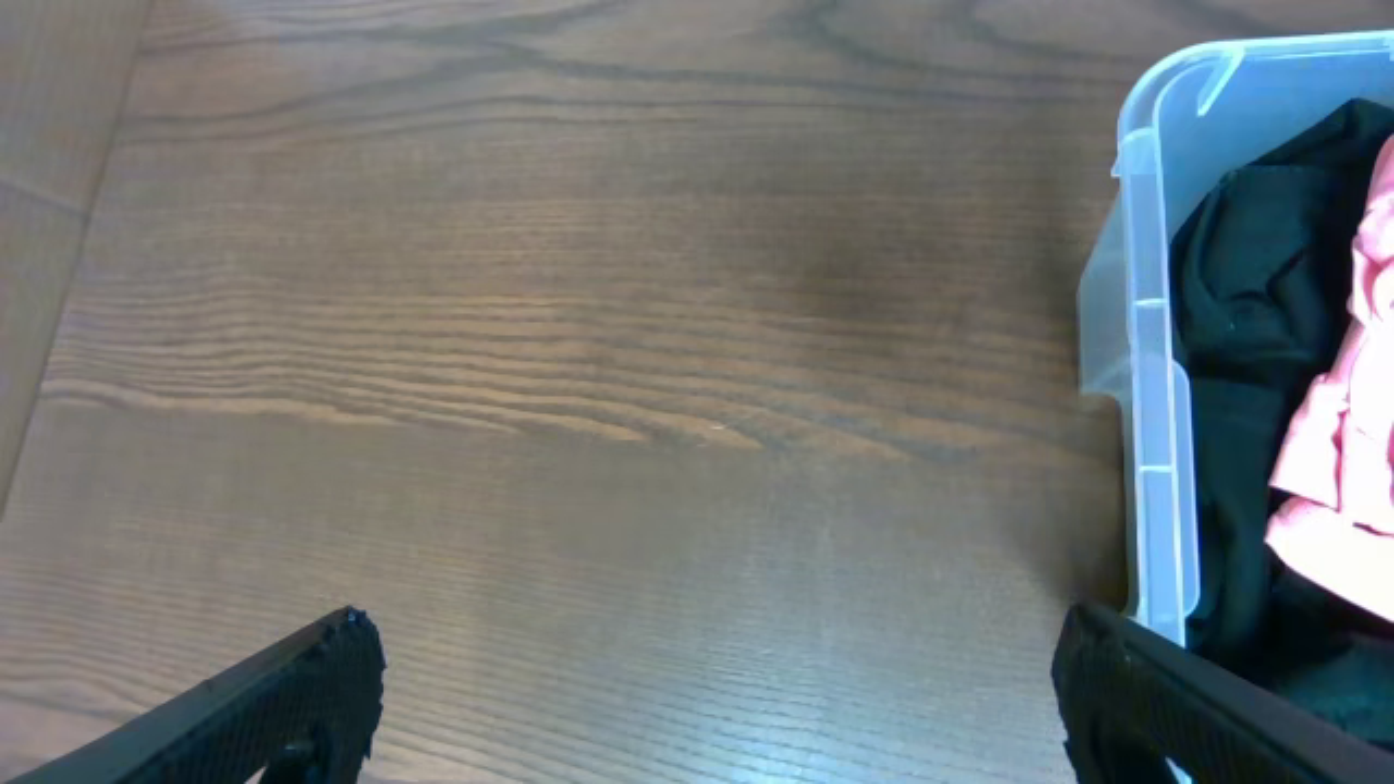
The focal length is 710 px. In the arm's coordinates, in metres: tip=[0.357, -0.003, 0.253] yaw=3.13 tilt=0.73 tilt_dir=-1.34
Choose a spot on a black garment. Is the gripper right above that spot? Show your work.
Black garment: pixel (1260, 247)
Spot straight below the gripper: (813, 593)
Offset right in the picture ≈ 0.168 m
Offset up in the picture ≈ 0.124 m
Picture right, in the arm's axes = (cos(yaw), sin(yaw)) = (cos(3.13), sin(3.13)) = (-1.000, 0.012)
Picture up, in the arm's axes = (-sin(yaw), cos(yaw)) = (-0.012, -1.000)
Move = offset right × picture right + offset up × picture up = 0.168 × (-1.000, 0.012) + 0.124 × (-0.012, -1.000) = (-0.169, -0.122) m
Target = tip + move = (0.357, -0.003) + (-0.169, -0.122) = (0.188, -0.125) m
Distance to move = √((-0.169)² + (-0.122)²) = 0.208 m
Lined up (within 0.02 m)? 0.208 ≥ 0.02, so no
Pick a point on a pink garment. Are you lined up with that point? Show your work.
Pink garment: pixel (1334, 523)
Spot straight below the gripper: (813, 593)
Offset right in the picture ≈ 0.174 m
Offset up in the picture ≈ 0.026 m
Picture right, in the arm's axes = (cos(yaw), sin(yaw)) = (cos(3.13), sin(3.13)) = (-1.000, 0.012)
Picture up, in the arm's axes = (-sin(yaw), cos(yaw)) = (-0.012, -1.000)
Move = offset right × picture right + offset up × picture up = 0.174 × (-1.000, 0.012) + 0.026 × (-0.012, -1.000) = (-0.174, -0.024) m
Target = tip + move = (0.357, -0.003) + (-0.174, -0.024) = (0.183, -0.027) m
Distance to move = √((-0.174)² + (-0.024)²) = 0.176 m
Lined up (within 0.02 m)? 0.176 ≥ 0.02, so no
